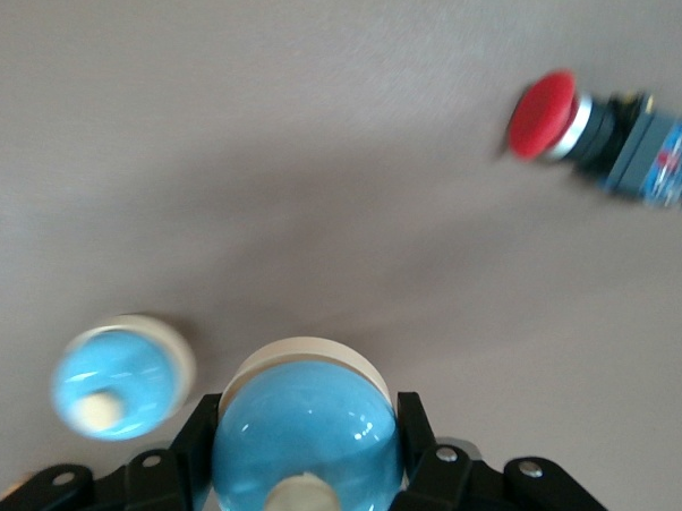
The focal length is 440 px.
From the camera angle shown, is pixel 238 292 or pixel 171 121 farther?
pixel 238 292

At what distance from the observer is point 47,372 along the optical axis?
250mm

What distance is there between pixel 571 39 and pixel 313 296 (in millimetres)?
172

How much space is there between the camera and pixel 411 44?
19.7cm

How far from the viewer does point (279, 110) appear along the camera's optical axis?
20.6 centimetres

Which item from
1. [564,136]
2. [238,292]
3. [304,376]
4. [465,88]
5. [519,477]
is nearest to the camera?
[519,477]

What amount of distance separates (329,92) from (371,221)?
65 millimetres

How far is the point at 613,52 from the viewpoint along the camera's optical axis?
19.6cm

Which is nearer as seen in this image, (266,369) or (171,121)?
(266,369)

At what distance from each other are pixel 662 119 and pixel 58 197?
0.280 meters

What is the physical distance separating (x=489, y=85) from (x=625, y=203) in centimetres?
9.0

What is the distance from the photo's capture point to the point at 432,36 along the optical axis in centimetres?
19.6

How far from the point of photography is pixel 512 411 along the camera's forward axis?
0.818 feet

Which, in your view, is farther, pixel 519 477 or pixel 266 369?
pixel 266 369

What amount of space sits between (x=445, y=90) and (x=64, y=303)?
0.228 m

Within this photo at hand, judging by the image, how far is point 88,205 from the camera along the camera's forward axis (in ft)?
0.726

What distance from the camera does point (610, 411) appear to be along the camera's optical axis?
0.248 metres

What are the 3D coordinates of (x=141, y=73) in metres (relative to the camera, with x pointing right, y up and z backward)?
(-0.094, 0.085, -0.202)

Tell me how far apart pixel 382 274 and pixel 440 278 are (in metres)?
0.030

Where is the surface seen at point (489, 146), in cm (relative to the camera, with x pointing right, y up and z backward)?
(7.1, 5.2, -20.9)

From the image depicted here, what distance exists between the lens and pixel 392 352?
240 mm

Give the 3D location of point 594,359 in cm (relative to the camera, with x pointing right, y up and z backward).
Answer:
(13.9, -5.7, -23.9)

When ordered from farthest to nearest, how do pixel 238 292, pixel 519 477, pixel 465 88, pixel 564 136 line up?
pixel 238 292
pixel 465 88
pixel 564 136
pixel 519 477
